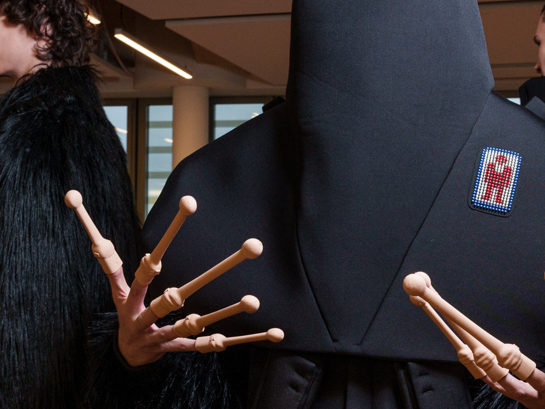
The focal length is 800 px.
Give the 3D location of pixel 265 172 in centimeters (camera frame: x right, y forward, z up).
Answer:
(-1, 97, 4)

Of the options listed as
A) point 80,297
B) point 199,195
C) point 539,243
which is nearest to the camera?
point 539,243

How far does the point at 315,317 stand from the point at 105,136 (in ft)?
2.35

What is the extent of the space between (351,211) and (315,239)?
52 mm

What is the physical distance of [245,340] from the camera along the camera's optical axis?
30.8 inches

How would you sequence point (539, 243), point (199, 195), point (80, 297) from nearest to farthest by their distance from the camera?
point (539, 243), point (199, 195), point (80, 297)

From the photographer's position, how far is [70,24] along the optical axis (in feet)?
5.09

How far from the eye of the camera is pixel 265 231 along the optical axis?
934 mm

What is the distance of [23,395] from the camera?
128 centimetres

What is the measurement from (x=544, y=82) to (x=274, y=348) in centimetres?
94

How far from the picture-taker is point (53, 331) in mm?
1302

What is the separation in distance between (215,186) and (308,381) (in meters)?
0.27

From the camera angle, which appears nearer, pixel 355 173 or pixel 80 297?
pixel 355 173

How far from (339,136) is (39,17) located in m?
0.85

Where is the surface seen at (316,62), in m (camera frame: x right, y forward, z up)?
(0.05, 0.91, 0.16)

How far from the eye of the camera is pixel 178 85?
7.20m

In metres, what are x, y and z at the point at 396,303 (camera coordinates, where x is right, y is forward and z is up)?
(0.13, 0.84, -0.11)

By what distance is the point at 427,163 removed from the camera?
86cm

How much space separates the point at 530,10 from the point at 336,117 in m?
3.95

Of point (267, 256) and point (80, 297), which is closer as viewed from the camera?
point (267, 256)

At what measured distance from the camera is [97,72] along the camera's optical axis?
1602 mm

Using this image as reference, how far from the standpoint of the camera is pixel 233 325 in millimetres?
925
